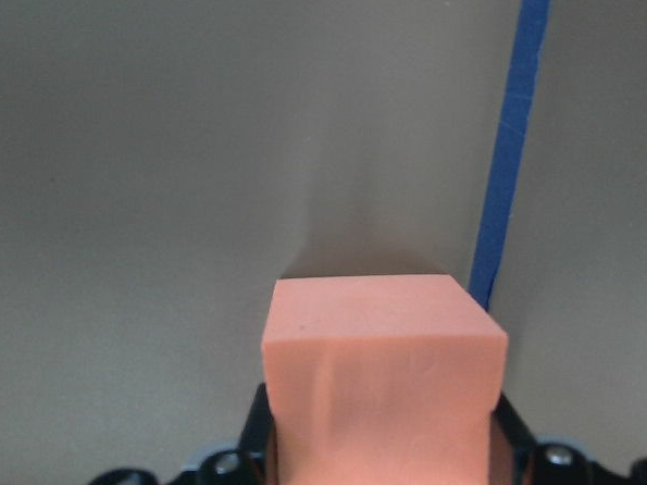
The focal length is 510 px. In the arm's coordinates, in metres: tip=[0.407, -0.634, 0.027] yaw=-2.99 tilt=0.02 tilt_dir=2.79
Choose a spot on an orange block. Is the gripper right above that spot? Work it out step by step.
Orange block: pixel (383, 365)
Spot straight below the gripper: (375, 407)
Offset right in the picture: about 0.000 m
Offset up in the picture: about 0.025 m
Picture right, in the arm's axes = (cos(yaw), sin(yaw)) = (cos(-2.99), sin(-2.99)) = (-0.989, -0.151)
Picture up, in the arm's axes = (-sin(yaw), cos(yaw)) = (0.151, -0.989)
Move = offset right * picture right + offset up * picture up = 0.000 * (-0.989, -0.151) + 0.025 * (0.151, -0.989) = (0.004, -0.025) m
New position = tip + move = (0.407, -0.634) + (0.004, -0.025) = (0.411, -0.659) m
Length of the move = sqrt(0.004^2 + (-0.025)^2) = 0.025 m
Lined up (within 0.02 m)? 0.025 >= 0.02, so no
